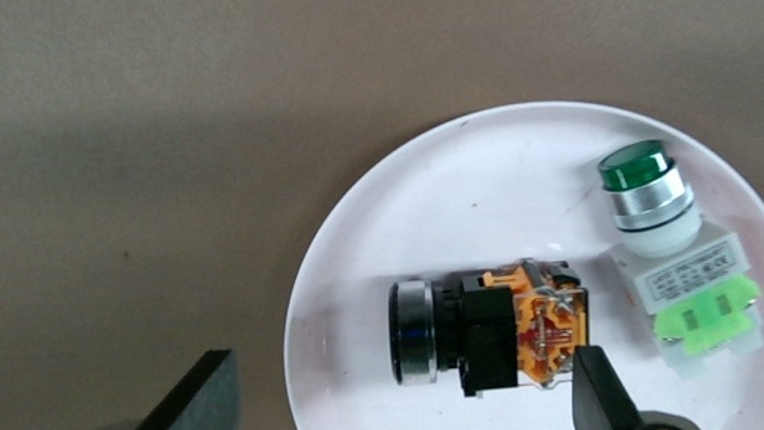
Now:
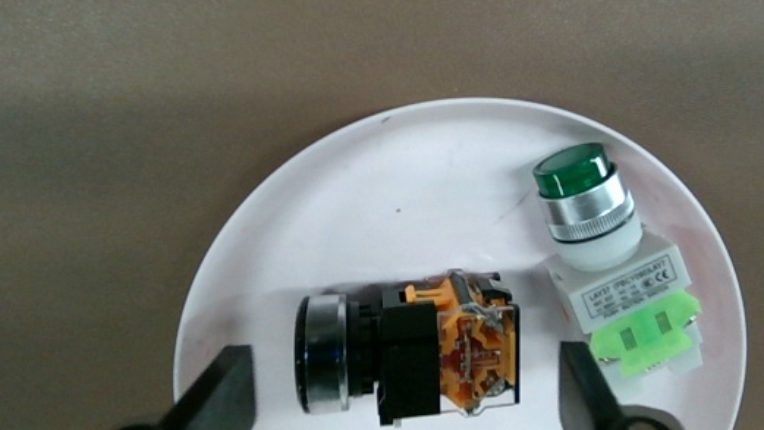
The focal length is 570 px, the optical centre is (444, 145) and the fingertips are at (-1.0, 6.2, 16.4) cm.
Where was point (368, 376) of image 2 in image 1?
[453, 352]
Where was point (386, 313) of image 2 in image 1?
[467, 296]
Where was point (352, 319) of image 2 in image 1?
[438, 301]
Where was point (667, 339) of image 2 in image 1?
[728, 321]
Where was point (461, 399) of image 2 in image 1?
[536, 374]
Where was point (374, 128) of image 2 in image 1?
[452, 132]
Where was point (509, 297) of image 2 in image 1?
[578, 281]
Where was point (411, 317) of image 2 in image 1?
[489, 300]
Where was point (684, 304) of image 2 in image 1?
[743, 288]
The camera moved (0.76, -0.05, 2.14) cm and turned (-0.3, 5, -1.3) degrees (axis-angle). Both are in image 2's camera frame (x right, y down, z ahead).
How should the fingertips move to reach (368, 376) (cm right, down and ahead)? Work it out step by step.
Same point in image 1: (453, 352)
Lens distortion: small
Corrected for the turn = (453, 352) rotated by (0.3, -5, 1.3) degrees = (399, 349)
Disparity in x = 399 - 368 = 31 px
Pixels from centre = 399 - 444 = -45 px
Depth = (focal length * move right - pixels from centre * move ahead) / disparity = (570 * 0.76 - (-45) * 2.14) / 31 = (433.2 - (-96.3)) / 31 = 529.5 / 31 = 17.1 cm
Right of the camera = (x - centre x) * depth / focal length = (368 - 444) * 17.1 / 570 = -2.3 cm
Down from the camera = (y - centre y) * depth / focal length = (376 - 145) * 17.1 / 570 = 6.9 cm
From the fingertips = (right, down, depth) - fingertips = (-2.3, 6.9, 17.1) - (-1.0, 6.2, 16.4) = (-1.3, 0.7, 0.7) cm
Would the fingertips close on that exact spot? maybe
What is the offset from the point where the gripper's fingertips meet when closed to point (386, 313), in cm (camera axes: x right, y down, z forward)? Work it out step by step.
Same point in image 1: (467, 296)
Lens distortion: small
Corrected for the turn = (467, 296) rotated by (0.3, -5, 1.3) degrees = (414, 293)
Disparity in x = 414 - 386 = 28 px
Pixels from centre = 414 - 444 = -30 px
Depth = (focal length * move right - pixels from centre * move ahead) / disparity = (570 * 0.76 - (-30) * 2.14) / 28 = (433.2 - (-64.2)) / 28 = 497.4 / 28 = 17.8 cm
Right of the camera = (x - centre x) * depth / focal length = (386 - 444) * 17.8 / 570 = -1.8 cm
Down from the camera = (y - centre y) * depth / focal length = (313 - 145) * 17.8 / 570 = 5.2 cm
From the fingertips = (right, down, depth) - fingertips = (-1.8, 5.2, 17.8) - (-1.0, 6.2, 16.4) = (-0.8, -1.0, 1.4) cm
Would the fingertips close on that exact spot? maybe
